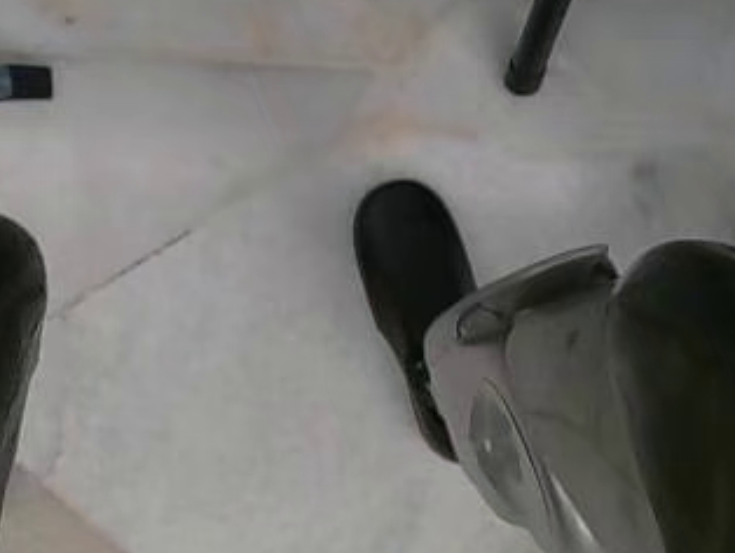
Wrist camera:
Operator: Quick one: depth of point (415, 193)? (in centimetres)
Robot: 57.8
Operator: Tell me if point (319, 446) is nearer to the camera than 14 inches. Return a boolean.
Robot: False
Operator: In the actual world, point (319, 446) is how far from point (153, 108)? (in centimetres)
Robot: 23.2
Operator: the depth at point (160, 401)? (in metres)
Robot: 0.579
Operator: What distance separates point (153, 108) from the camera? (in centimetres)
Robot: 56.2
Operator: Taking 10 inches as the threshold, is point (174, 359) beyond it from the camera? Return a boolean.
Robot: True
